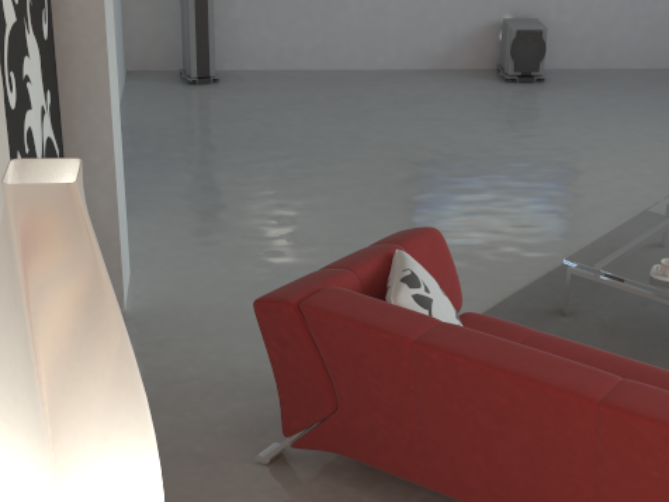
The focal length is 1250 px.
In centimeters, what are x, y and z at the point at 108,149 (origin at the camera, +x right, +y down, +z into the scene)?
(-91, -41, 510)

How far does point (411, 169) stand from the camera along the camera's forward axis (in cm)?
707

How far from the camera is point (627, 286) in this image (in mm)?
5164

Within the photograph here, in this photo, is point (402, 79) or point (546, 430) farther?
point (402, 79)

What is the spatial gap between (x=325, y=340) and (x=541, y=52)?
17.1ft

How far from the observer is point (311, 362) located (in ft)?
13.0

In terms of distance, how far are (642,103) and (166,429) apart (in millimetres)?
4888

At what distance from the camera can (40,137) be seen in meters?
4.43

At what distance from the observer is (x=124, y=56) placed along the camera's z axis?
854 centimetres

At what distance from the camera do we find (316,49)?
8.80 m

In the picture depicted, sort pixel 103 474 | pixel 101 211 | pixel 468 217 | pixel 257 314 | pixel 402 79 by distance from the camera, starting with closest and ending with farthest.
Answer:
pixel 103 474
pixel 257 314
pixel 101 211
pixel 468 217
pixel 402 79

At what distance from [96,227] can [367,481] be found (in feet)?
5.63

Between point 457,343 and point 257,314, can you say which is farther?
point 257,314

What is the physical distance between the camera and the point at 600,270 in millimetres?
5166

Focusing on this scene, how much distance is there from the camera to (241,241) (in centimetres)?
611

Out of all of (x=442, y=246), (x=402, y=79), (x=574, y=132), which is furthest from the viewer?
(x=402, y=79)

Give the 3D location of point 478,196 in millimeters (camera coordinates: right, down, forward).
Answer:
(778, -295, 6707)

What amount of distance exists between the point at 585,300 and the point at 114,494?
376 centimetres

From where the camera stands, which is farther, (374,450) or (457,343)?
(374,450)

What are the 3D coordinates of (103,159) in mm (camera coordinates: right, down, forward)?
(-935, -369, 5113)

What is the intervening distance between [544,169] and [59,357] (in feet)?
17.8

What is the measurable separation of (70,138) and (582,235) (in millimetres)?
2614

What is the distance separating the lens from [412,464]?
393cm
